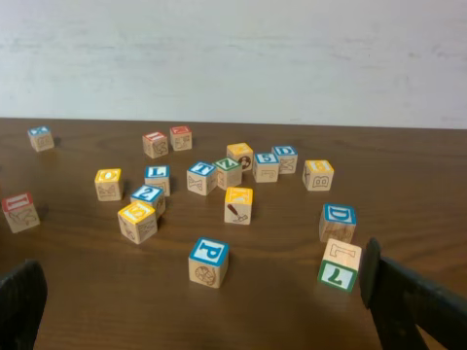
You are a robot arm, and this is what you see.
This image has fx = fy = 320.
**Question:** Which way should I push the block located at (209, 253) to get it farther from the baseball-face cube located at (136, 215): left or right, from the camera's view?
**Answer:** right

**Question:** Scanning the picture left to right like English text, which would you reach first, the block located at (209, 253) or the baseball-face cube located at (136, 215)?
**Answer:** the baseball-face cube

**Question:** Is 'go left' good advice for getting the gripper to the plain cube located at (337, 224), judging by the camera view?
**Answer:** no

